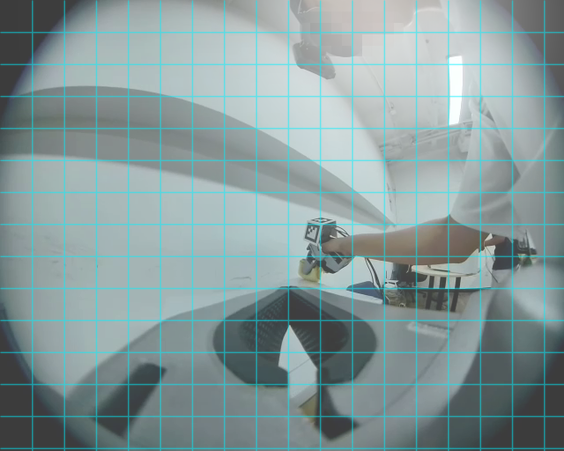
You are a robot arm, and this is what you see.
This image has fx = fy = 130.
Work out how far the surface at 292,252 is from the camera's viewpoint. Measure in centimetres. ~63.1 cm
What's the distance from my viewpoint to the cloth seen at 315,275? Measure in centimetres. ~42.5 cm
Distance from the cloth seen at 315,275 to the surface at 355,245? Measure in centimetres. ~18.0 cm
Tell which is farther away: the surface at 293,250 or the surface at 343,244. the surface at 293,250
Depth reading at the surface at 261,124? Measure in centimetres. ~38.8 cm
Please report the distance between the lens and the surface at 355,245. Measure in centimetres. ~31.5 cm
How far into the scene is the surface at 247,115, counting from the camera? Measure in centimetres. ~35.8 cm
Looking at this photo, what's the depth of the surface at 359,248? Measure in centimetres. ~30.7 cm
